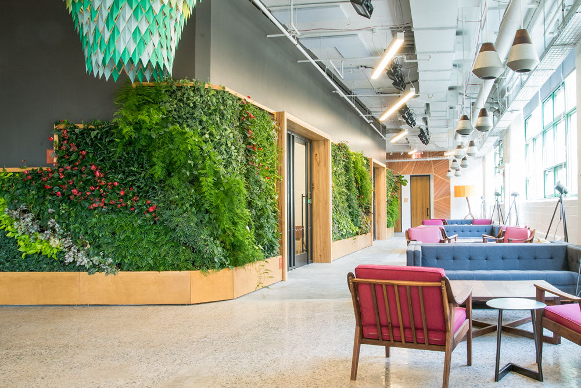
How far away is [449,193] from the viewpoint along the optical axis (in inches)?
830

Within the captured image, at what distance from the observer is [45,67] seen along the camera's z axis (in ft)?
19.4

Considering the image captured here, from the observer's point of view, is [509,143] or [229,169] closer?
[229,169]

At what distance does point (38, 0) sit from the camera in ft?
19.7

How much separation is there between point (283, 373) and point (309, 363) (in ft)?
0.87

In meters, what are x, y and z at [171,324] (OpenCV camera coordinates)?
(-1.17, 1.29, 4.57)

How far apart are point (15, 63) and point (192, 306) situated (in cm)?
387

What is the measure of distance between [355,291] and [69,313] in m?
3.61

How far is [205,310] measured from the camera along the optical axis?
517 centimetres

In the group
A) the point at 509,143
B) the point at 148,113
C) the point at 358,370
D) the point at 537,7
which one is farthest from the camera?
the point at 509,143

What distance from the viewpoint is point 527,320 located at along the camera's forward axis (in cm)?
425

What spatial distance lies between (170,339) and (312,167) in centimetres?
620

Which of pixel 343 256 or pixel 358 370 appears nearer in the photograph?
pixel 358 370

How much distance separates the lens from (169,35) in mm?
2023

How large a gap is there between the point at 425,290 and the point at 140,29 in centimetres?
216

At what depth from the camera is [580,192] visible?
20.2 ft

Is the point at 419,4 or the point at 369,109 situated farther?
the point at 369,109

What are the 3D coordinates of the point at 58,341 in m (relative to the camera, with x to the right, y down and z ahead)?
(-2.01, 1.28, 4.04)

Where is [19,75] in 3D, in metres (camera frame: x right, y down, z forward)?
(-3.48, -1.52, 5.96)

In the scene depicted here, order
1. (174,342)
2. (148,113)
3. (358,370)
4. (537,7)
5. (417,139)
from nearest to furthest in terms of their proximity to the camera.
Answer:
(358,370) < (174,342) < (148,113) < (537,7) < (417,139)

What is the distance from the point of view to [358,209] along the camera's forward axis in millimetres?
12094

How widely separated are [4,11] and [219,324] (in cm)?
495

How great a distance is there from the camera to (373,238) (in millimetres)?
15445
